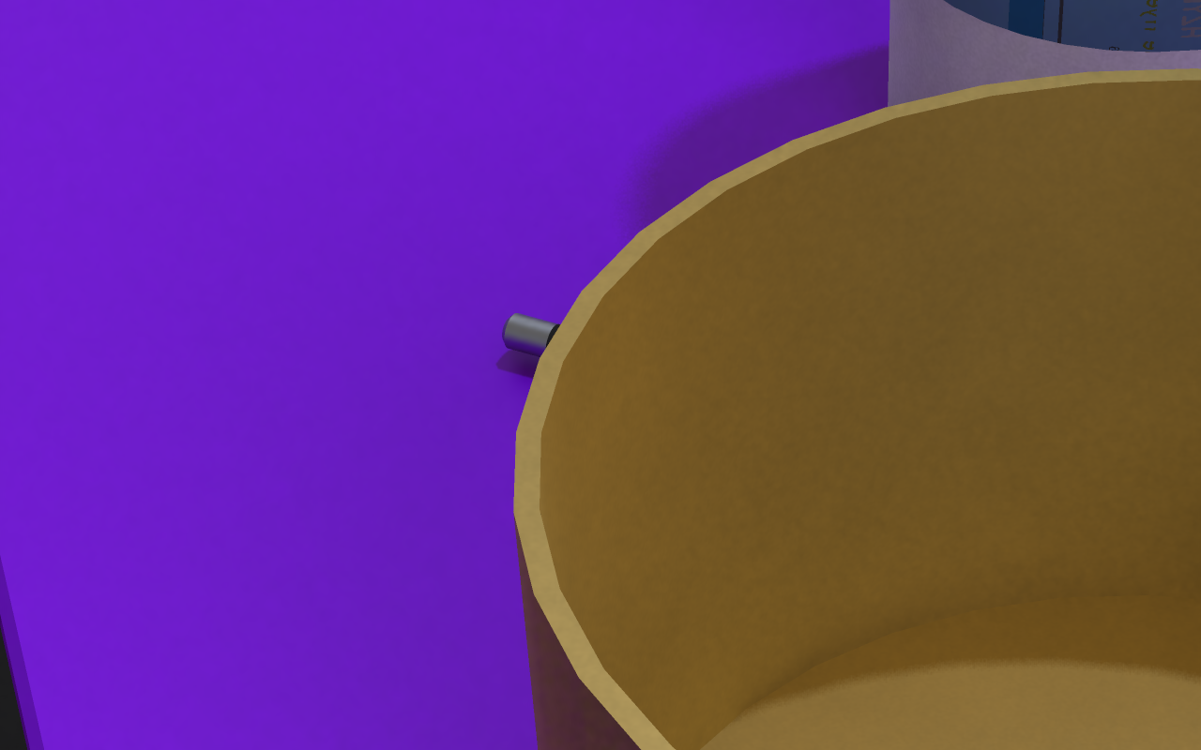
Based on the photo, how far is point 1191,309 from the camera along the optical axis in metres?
0.451

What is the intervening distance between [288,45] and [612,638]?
0.243 meters

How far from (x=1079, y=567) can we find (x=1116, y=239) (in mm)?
60

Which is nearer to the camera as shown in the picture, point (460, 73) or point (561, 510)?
point (561, 510)

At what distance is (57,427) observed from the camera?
1.748 feet

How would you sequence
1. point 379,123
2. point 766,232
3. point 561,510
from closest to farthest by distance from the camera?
1. point 561,510
2. point 766,232
3. point 379,123

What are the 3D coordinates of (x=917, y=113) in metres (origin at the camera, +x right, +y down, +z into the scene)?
(0.043, -0.035, 0.426)

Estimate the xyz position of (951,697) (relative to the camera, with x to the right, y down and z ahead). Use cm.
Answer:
(5.2, 4.8, 46.6)

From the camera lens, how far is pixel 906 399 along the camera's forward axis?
1.487 feet

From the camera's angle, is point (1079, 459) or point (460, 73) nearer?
point (1079, 459)

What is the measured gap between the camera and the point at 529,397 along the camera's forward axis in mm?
378

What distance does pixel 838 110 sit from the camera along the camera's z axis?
0.605m

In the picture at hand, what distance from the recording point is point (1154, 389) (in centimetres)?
46.0

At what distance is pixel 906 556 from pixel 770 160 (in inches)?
3.15

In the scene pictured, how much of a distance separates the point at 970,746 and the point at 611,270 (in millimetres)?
104

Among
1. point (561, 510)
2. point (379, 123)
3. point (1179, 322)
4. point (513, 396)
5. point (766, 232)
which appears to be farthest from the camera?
point (379, 123)

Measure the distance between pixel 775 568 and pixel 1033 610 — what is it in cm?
4.9

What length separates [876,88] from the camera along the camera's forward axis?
611 millimetres

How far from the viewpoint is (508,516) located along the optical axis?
51.0 cm

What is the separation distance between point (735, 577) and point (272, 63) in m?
0.216

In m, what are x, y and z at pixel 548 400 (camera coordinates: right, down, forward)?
(-0.006, 0.003, 0.377)

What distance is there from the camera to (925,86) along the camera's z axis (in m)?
0.573
